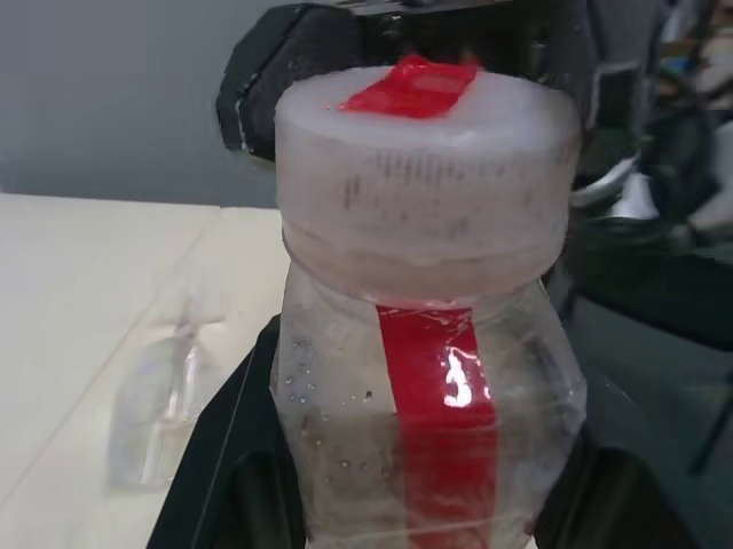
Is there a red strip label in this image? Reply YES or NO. YES
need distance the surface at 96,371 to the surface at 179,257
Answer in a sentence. The Euclidean distance from the surface at 96,371 to the surface at 179,257 measures 16.0 cm.
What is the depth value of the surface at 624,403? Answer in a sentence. The camera is separated from the surface at 624,403 by 6.5 cm.
